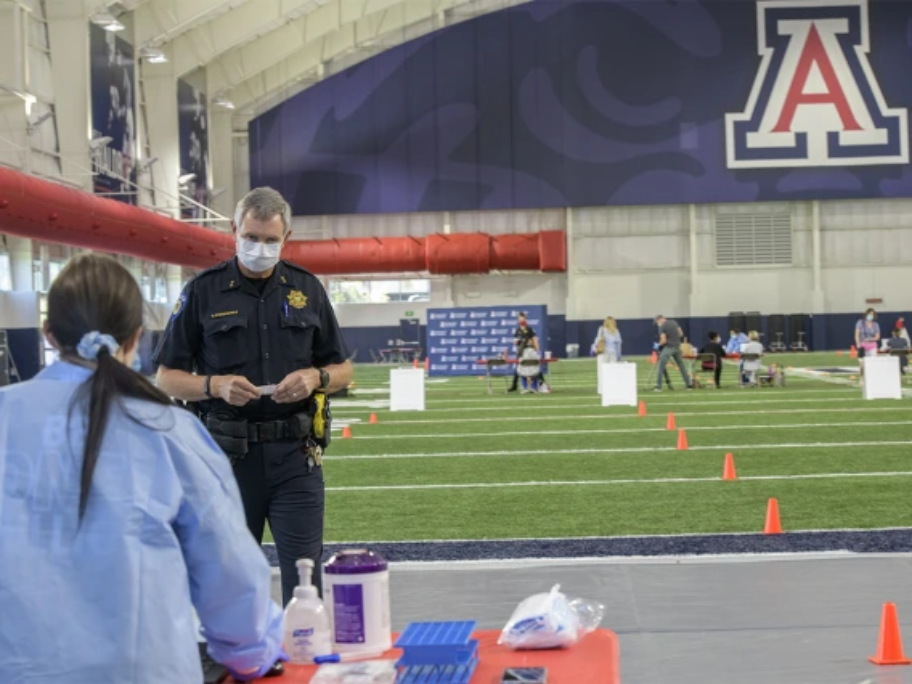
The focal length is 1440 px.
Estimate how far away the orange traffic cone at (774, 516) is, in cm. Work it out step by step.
Endpoints: (769, 497), (775, 534)
Real span ≈ 24.8 cm
Span in the image = √((775 - 769)² + (534 - 497)²) = 37 px
Depth = focal length × real span / span in the image = 1440 × 24.8 / 37 = 965.2 cm
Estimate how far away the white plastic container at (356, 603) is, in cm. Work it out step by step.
Endpoints: (353, 548), (360, 658)
Real span ≈ 26.8 cm
Span in the image = √((360 - 353)² + (658 - 548)²) = 110 px
Depth = focal length × real span / span in the image = 1440 × 26.8 / 110 = 350.8 cm
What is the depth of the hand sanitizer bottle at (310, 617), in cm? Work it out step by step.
Endpoints: (308, 558), (307, 663)
Real span ≈ 25.9 cm
Span in the image = √((308 - 307)² + (663 - 558)²) = 105 px
Depth = focal length × real span / span in the image = 1440 × 25.9 / 105 = 355.2 cm
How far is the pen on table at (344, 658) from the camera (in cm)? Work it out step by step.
Endpoints: (313, 659), (381, 654)
Real span ≈ 16.3 cm
Span in the image = √((381 - 313)² + (659 - 654)²) = 68 px
Depth = focal length × real span / span in the image = 1440 × 16.3 / 68 = 345.2 cm
